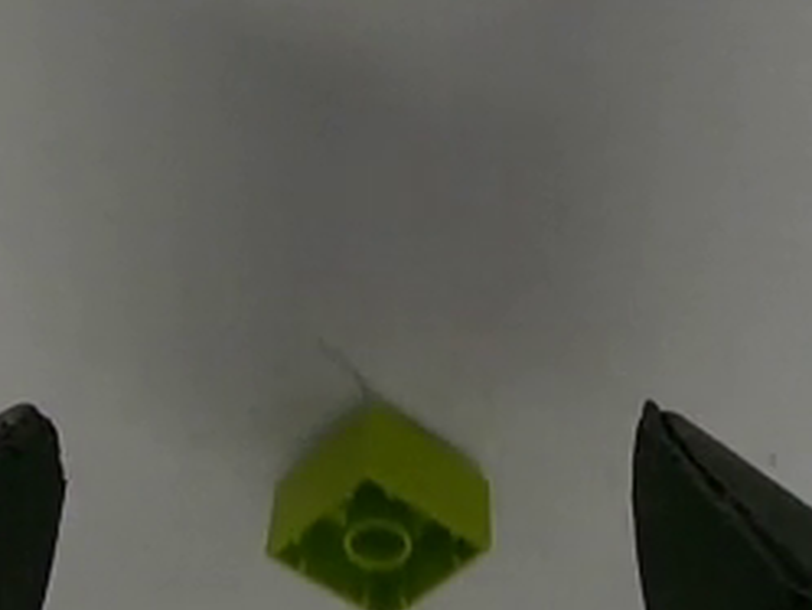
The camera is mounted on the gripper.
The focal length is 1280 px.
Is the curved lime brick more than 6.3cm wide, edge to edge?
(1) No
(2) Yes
1
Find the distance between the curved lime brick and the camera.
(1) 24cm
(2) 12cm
1
